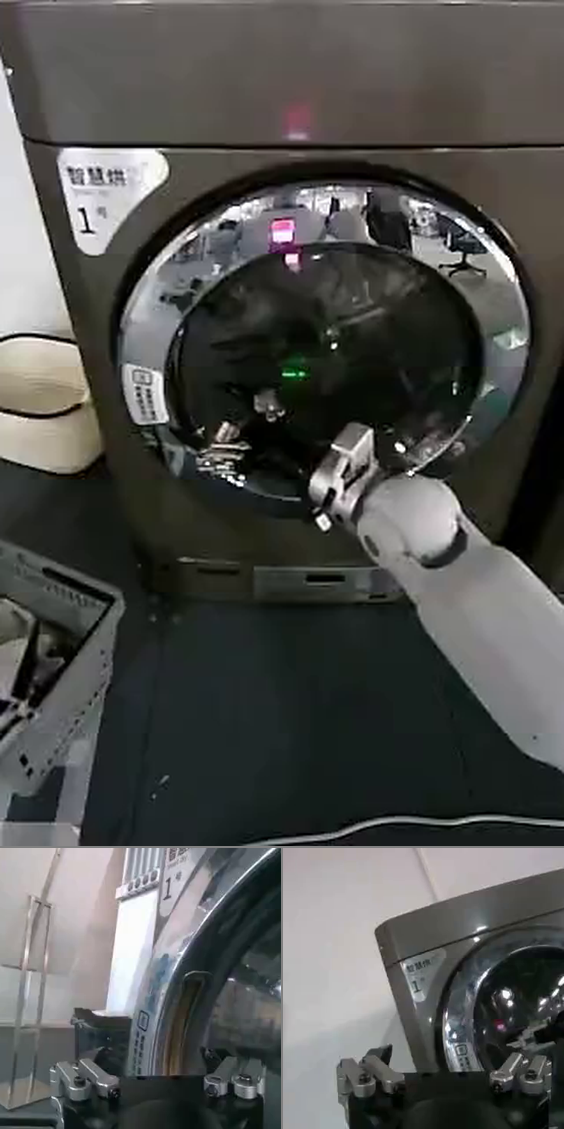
Q1. what's the real distance the door at pixel 529,1009 to the spot at 549,930
(in meters)
A1. about 0.22 m

Q2. what's the real distance the spot at 562,990 to the spot at 297,897
(in meters)
A2. about 1.66 m

Q3. what's the real distance the spot at 373,1024 to the spot at 283,929
(in meters)
A3. about 0.84 m

Q4. what's the real distance the spot at 316,960 to the spot at 304,1111
(in meters)
A4. about 0.82 m

Q5. Estimate depth: the spot at 304,1111. (in meters)
A5. about 1.25 m

Q6. Does the spot at 316,960 or the door at pixel 529,1009 sit farther from the camera?
A6. the spot at 316,960

Q7. What is the distance between the camera and the spot at 373,1024? (in meters)
A7. about 1.39 m

